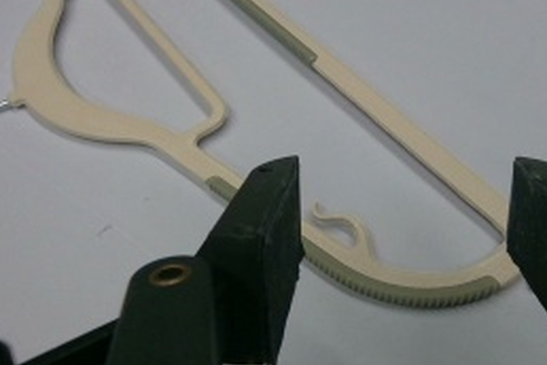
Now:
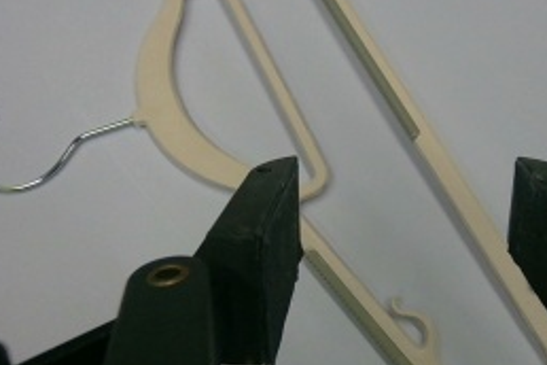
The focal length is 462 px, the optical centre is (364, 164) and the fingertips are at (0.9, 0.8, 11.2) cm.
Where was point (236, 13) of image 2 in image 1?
[119, 0]
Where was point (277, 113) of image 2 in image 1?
[170, 73]
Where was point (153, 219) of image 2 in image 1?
[35, 185]
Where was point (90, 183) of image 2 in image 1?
out of view
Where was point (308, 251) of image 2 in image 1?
[210, 178]
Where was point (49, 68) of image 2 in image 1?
out of view
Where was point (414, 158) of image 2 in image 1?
[311, 79]
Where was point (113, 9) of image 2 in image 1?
out of view
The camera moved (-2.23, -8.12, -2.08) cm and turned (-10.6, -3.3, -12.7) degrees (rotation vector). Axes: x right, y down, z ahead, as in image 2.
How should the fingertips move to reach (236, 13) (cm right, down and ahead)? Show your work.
Same point in image 1: (119, 0)
Lens distortion: small
Corrected for the turn = (119, 0) rotated by (10.6, 3.3, 12.7) degrees = (184, -150)
Parallax in y = -150 - 13 = -163 px
Pixels from centre = -150 - 164 = -314 px
Depth = (focal length · move down - pixels from centre · move ahead) / parallax = (462 · (-8.12) - (-314) · (-2.08)) / (-163) = (-3751.44 - 653.12) / (-163) = -4404.56 / (-163) = 27.0 cm
Right of the camera = (x - centre x) · depth / focal length = (236 - 364) · 27.0 / 462 = -7.5 cm
Down from the camera = (y - centre y) · depth / focal length = (13 - 164) · 27.0 / 462 = -8.8 cm
From the fingertips = (right, down, depth) - fingertips = (-7.5, -8.8, 27.0) - (0.9, 0.8, 11.2) = (-8.4, -9.6, 15.8) cm
Between the fingers? no
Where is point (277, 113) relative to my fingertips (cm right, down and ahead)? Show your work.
Same point in image 1: (170, 73)
Lens distortion: small
Corrected for the turn = (170, 73) rotated by (10.6, 3.3, 12.7) degrees = (224, -57)
Parallax in y = -57 - 113 = -170 px
Pixels from centre = -57 - 164 = -221 px
Depth = (focal length · move down - pixels from centre · move ahead) / parallax = (462 · (-8.12) - (-221) · (-2.08)) / (-170) = (-3751.44 - 459.68) / (-170) = -4211.12 / (-170) = 24.8 cm
Right of the camera = (x - centre x) · depth / focal length = (277 - 364) · 24.8 / 462 = -4.7 cm
Down from the camera = (y - centre y) · depth / focal length = (113 - 164) · 24.8 / 462 = -2.7 cm
From the fingertips = (right, down, depth) - fingertips = (-4.7, -2.7, 24.8) - (0.9, 0.8, 11.2) = (-5.6, -3.5, 13.6) cm
Between the fingers? no
